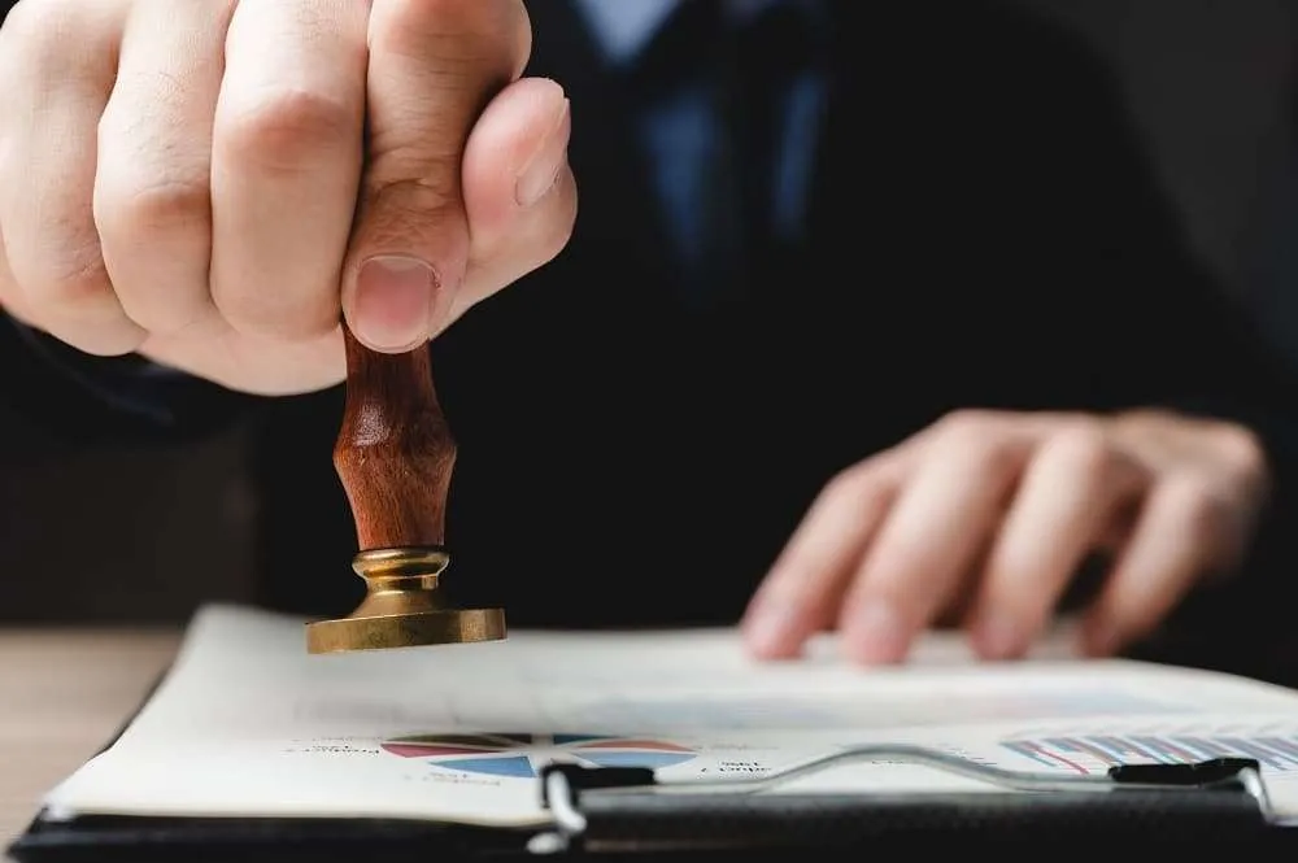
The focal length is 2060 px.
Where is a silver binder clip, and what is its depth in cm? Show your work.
Position in the image: (1027, 781)
Opposite edges: (544, 792), (1261, 771)
Size in the image = √((1261 - 544)² + (792 - 771)²) = 717 px
True size ≈ 8.7 cm
Distance = focal length × true size / size in the image = 2060 × 8.7 / 717 = 25.0 cm
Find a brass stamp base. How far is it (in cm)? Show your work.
Position in the image: (403, 607)
Opposite edges: (306, 626), (504, 613)
Size in the image = √((504 - 306)² + (626 - 613)²) = 198 px
True size ≈ 2.8 cm
Distance = focal length × true size / size in the image = 2060 × 2.8 / 198 = 29.1 cm
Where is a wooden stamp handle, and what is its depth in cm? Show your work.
Position in the image: (393, 449)
Opposite edges: (380, 353), (404, 545)
Size in the image = √((404 - 380)² + (545 - 353)²) = 193 px
True size ≈ 2.8 cm
Distance = focal length × true size / size in the image = 2060 × 2.8 / 193 = 29.9 cm
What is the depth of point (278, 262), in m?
0.28
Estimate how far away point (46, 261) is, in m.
0.30
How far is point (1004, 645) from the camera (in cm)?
43.8
